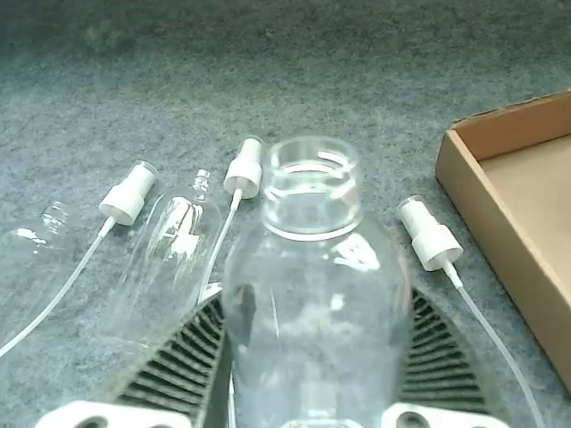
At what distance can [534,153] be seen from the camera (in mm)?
265

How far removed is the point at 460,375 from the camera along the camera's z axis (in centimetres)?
9.0

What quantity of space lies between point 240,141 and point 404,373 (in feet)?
0.755

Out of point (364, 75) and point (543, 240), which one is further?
point (364, 75)

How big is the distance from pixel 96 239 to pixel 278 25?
24.2cm

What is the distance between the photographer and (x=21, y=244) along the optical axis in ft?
0.868

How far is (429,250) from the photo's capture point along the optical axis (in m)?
0.220

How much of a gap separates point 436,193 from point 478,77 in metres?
0.117

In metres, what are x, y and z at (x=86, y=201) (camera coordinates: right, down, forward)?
(-0.145, -0.009, 0.279)

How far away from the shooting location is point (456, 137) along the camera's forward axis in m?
0.227

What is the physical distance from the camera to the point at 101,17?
1.298ft

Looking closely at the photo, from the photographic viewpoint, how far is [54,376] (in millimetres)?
218

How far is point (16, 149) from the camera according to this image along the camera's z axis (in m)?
0.311

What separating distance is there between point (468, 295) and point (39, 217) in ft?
0.913

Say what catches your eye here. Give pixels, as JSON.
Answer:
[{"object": "box", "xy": [508, 205]}, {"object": "large clear bottle", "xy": [312, 294]}]

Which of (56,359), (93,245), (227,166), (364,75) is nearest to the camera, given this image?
(56,359)

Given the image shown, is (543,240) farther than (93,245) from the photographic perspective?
No

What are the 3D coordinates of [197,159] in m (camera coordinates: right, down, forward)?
(-0.071, -0.040, 0.290)
